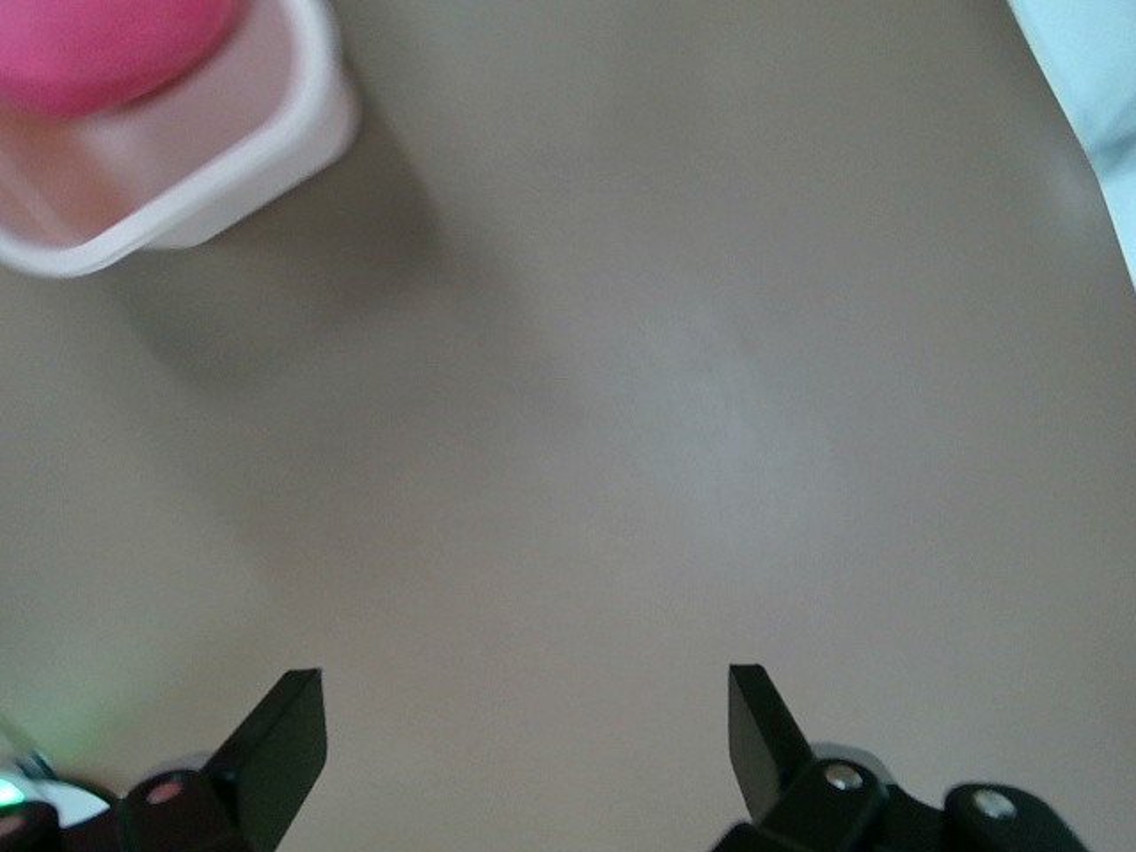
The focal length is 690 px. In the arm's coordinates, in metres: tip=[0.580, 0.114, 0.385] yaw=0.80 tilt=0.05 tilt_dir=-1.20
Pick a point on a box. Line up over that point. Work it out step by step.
Box: at (233, 169)
Where the gripper would land: (563, 424)
Error right in the image ≈ -0.173 m
Error up in the image ≈ 0.168 m
Image right, in the arm's axes = (cos(yaw), sin(yaw)) = (cos(0.80), sin(0.80)) = (0.697, 0.717)
Image up, in the arm's axes = (-sin(yaw), cos(yaw)) = (-0.717, 0.697)
Move = error right × image right + error up × image up = -0.173 × (0.697, 0.717) + 0.168 × (-0.717, 0.697) = (-0.241, -0.007) m
New position = tip + move = (0.580, 0.114) + (-0.241, -0.007) = (0.339, 0.107) m
Distance to move = √((-0.241)² + (-0.007)²) = 0.241 m
Already lined up (within 0.02 m)? 0.241 ≥ 0.02, so no
